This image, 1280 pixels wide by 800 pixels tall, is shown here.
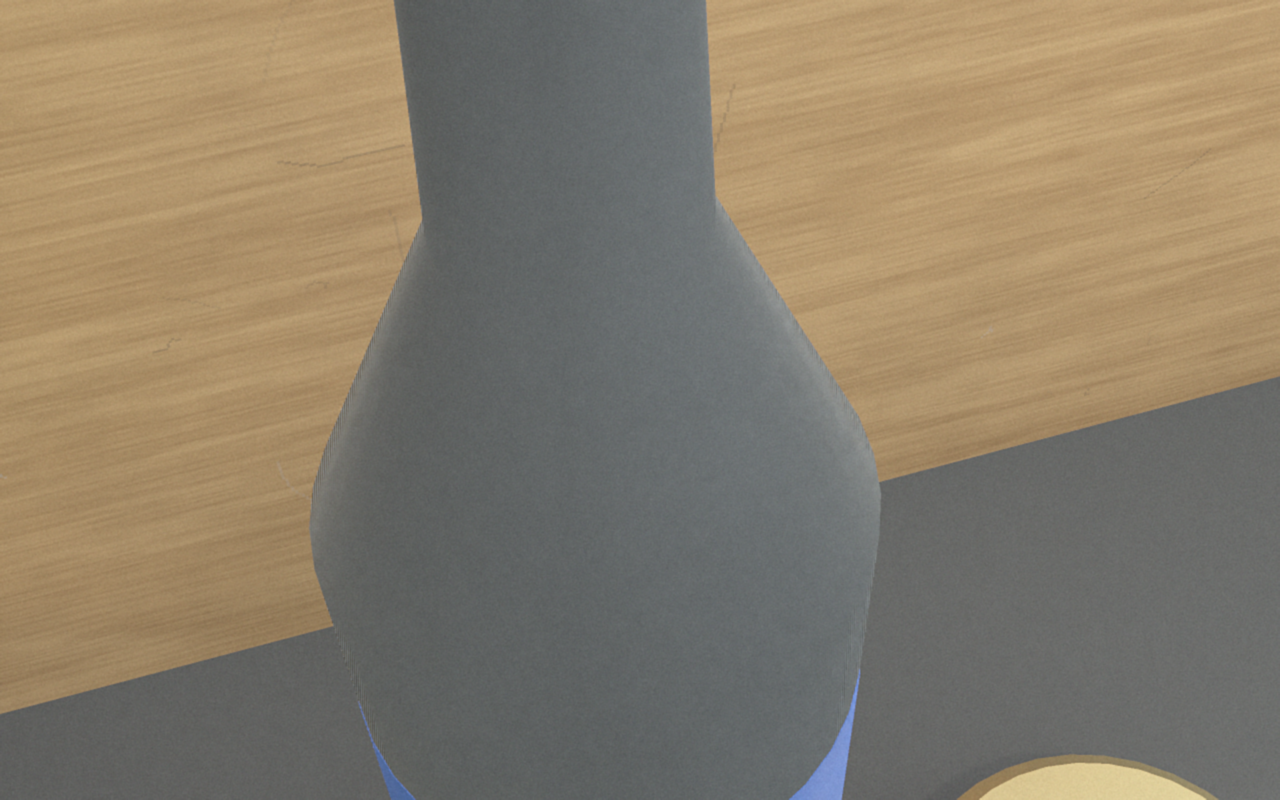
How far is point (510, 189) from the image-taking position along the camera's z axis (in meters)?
0.157

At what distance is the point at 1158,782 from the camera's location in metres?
0.354

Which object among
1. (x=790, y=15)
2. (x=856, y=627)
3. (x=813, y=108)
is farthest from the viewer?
(x=813, y=108)

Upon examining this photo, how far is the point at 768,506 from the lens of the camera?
0.191 metres

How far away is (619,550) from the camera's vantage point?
0.184m

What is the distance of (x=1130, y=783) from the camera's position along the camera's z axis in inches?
13.93

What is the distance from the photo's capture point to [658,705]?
19.5cm

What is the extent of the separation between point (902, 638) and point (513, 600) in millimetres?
246

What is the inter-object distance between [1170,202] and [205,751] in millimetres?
268

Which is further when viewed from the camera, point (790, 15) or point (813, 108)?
point (813, 108)

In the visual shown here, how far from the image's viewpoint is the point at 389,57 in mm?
296

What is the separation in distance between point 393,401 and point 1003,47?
7.68 inches

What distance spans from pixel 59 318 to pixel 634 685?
0.176 m

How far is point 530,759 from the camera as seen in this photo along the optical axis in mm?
200

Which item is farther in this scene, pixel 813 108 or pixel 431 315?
pixel 813 108

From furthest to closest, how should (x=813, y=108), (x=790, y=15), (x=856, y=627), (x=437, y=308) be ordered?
(x=813, y=108) → (x=790, y=15) → (x=856, y=627) → (x=437, y=308)

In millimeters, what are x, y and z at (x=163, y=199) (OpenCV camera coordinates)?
(-88, -37, 305)

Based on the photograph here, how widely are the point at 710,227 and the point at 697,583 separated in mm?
41

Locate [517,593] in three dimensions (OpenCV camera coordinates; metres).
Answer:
(-0.014, 0.022, 0.187)

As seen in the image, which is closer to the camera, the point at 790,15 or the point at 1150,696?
the point at 790,15

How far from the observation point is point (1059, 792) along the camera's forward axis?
0.353m

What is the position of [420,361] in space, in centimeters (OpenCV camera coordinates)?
(-2.4, -0.4, 18.2)
